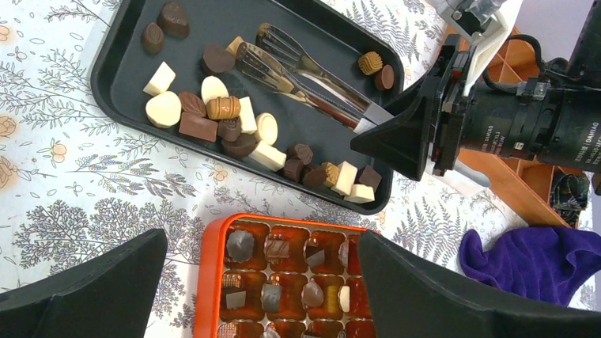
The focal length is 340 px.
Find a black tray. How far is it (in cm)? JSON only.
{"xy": [331, 37], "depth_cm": 44.5}
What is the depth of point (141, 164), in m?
0.315
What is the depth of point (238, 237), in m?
0.320
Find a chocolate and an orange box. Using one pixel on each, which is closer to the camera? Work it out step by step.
Chocolate: at (153, 33), depth ≈ 32.7 cm
Orange box: at (210, 273), depth ≈ 28.7 cm
Depths: 28.7 < 32.7
Answer: orange box
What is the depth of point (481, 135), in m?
0.267
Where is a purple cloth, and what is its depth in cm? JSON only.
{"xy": [541, 261], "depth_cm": 52.3}
